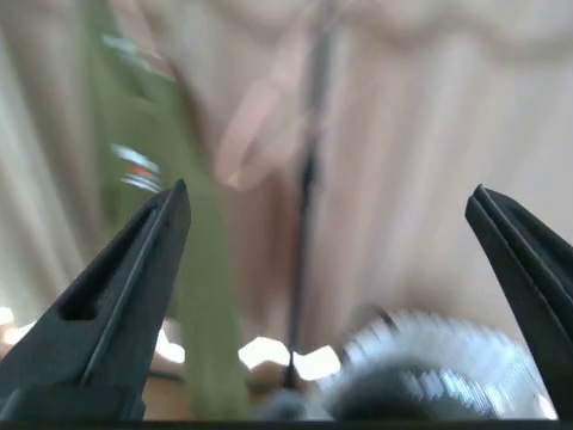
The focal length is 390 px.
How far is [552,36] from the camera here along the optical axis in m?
0.536

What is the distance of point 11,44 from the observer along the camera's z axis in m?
0.644

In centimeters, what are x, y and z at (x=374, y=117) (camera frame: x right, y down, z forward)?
(15.0, -16.3, 64.5)

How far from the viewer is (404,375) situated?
915mm

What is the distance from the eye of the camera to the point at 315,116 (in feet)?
2.225

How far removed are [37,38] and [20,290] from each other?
0.778 meters

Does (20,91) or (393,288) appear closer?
(20,91)

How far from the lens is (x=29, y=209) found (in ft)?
2.984

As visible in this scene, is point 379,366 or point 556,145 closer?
point 556,145

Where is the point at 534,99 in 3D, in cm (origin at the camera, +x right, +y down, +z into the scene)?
(39.9, -18.5, 59.8)

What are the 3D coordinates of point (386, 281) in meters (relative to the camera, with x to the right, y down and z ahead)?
(0.238, 0.157, 0.901)

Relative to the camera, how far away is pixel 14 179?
861 millimetres

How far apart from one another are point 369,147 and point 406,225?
0.201 metres

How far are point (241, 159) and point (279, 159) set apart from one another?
74 millimetres

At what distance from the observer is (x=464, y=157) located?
671mm

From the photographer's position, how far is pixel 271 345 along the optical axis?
1176 mm

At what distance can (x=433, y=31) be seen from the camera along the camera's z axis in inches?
21.62

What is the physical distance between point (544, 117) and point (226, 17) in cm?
53.3

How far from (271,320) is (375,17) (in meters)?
0.809

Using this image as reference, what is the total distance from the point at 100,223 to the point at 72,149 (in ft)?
0.675

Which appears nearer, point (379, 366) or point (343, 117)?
point (343, 117)
